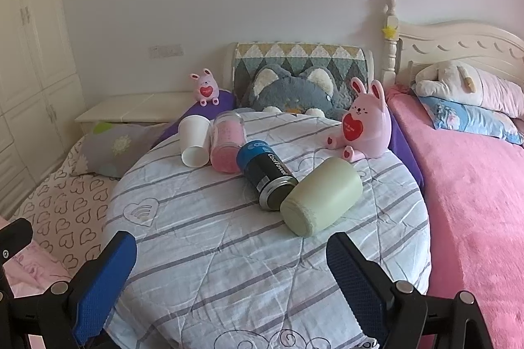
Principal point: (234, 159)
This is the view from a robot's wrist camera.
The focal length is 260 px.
position of the pink jar wrt camera, x right, y down, z forward, units meters? Answer: (-0.006, -0.040, 0.437)
Relative to the camera, what is the 3D location of the pink rabbit toy? Give three values in meters along the axes x right, y down, z forward. Answer: (0.250, -0.077, 0.427)
